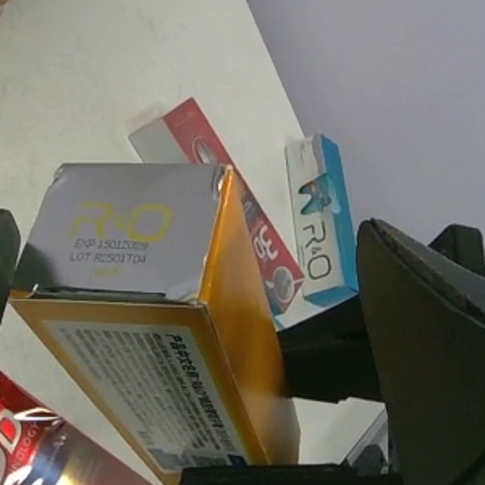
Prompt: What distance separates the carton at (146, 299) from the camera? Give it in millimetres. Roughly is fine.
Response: about 134 millimeters

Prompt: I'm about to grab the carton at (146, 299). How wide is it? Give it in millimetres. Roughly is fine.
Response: about 62 millimeters

